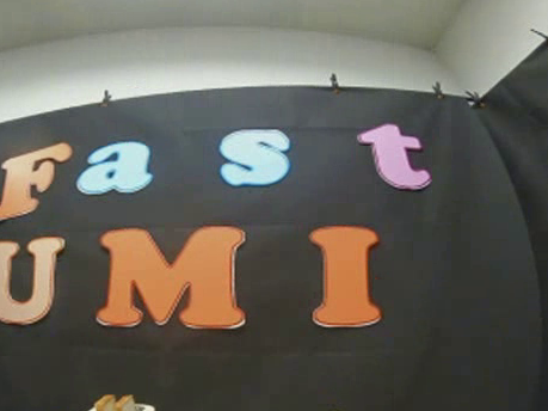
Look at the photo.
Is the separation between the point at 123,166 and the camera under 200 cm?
yep
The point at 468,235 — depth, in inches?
About 38.8 in from the camera.
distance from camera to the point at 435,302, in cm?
The depth is 91.3 cm.
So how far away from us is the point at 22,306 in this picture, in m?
About 0.872 m.
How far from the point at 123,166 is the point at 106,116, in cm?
Straight line: 23.3 cm.
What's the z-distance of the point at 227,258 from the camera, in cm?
It's about 93.4 cm away.
